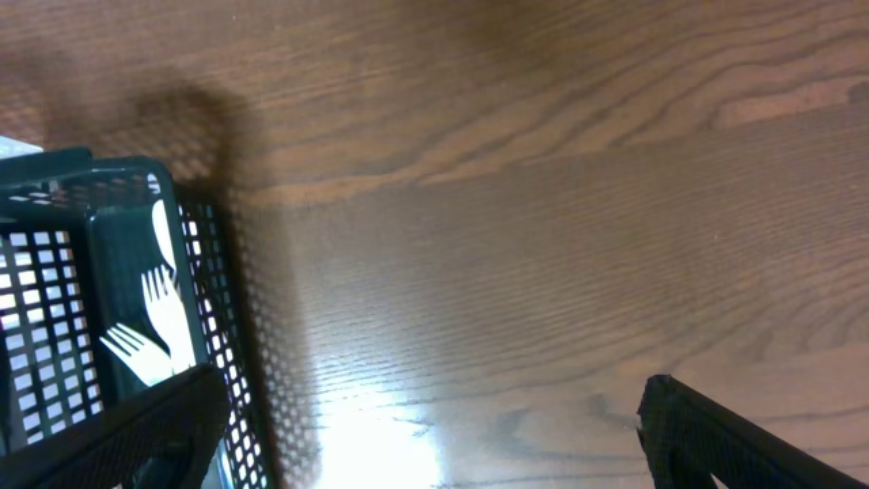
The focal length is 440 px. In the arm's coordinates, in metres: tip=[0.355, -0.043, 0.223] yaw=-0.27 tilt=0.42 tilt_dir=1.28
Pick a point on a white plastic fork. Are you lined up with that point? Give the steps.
White plastic fork: pixel (133, 348)
Going straight down, the gripper lands at: (428, 287)
Offset right in the picture ~ -0.211 m
Offset up in the picture ~ -0.045 m
Picture right, in the arm's axes = (cos(yaw), sin(yaw)) = (cos(-0.27), sin(-0.27)) = (0.964, -0.267)
Picture up, in the arm's axes = (-sin(yaw), cos(yaw)) = (0.267, 0.964)
Move = offset right * picture right + offset up * picture up = -0.211 * (0.964, -0.267) + (-0.045) * (0.267, 0.964) = (-0.215, 0.013) m
New position = tip + move = (0.355, -0.043) + (-0.215, 0.013) = (0.140, -0.030) m
Distance to move = sqrt((-0.215)**2 + 0.013**2) = 0.215 m
Lined up (within 0.02 m)? 0.215 >= 0.02, so no
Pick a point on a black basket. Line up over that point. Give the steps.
Black basket: pixel (79, 249)
Going straight down, the gripper lands at: (428, 287)
Offset right in the picture ~ -0.250 m
Offset up in the picture ~ 0.026 m
Picture right, in the arm's axes = (cos(yaw), sin(yaw)) = (cos(-0.27), sin(-0.27)) = (0.964, -0.267)
Picture up, in the arm's axes = (-sin(yaw), cos(yaw)) = (0.267, 0.964)
Move = offset right * picture right + offset up * picture up = -0.250 * (0.964, -0.267) + 0.026 * (0.267, 0.964) = (-0.234, 0.092) m
New position = tip + move = (0.355, -0.043) + (-0.234, 0.092) = (0.121, 0.049) m
Distance to move = sqrt((-0.234)**2 + 0.092**2) = 0.251 m
Already lined up (within 0.02 m)? 0.251 >= 0.02, so no
